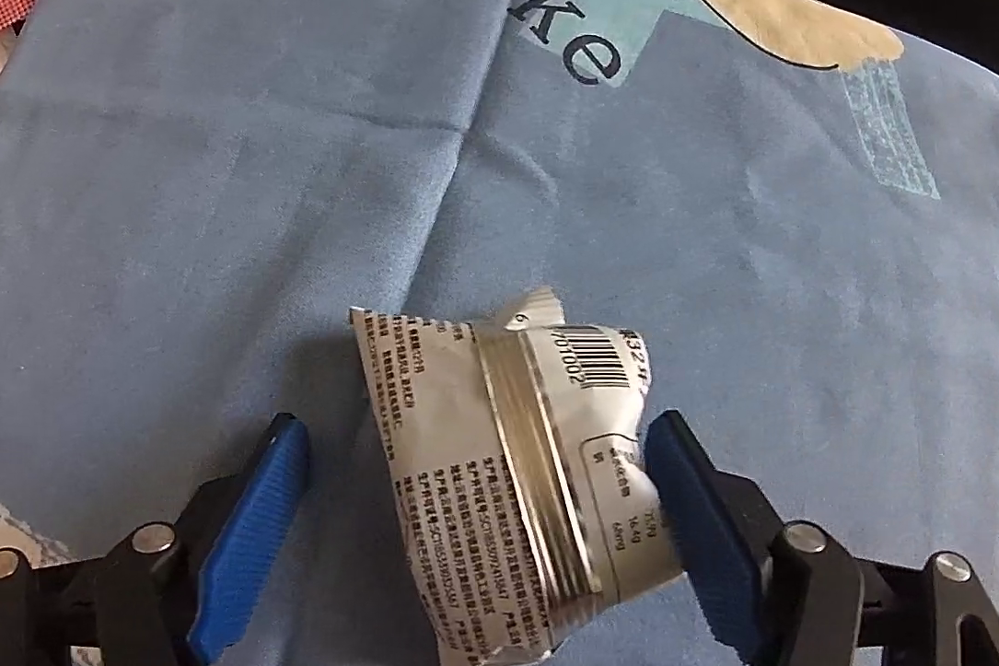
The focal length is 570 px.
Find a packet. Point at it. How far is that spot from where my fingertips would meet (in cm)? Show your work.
Where the fingertips would meet: pixel (468, 432), depth ≈ 13.1 cm
Packet: pixel (522, 487), depth ≈ 9.4 cm
Ahead = object depth − fingertip depth = 9.4 − 13.1 = -3.7 cm
Right of the fingertips ≈ 0.9 cm
Down from the fingertips ≈ 0.0 cm
Distance = √(ahead² + right² + down²) = √((-3.7)² + 0.9² + 0.0²) = 3.8 cm
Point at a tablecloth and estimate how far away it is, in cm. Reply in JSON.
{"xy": [292, 192], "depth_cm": 15.3}
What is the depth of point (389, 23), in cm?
17.9
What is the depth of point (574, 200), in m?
0.158
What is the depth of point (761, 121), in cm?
17.3
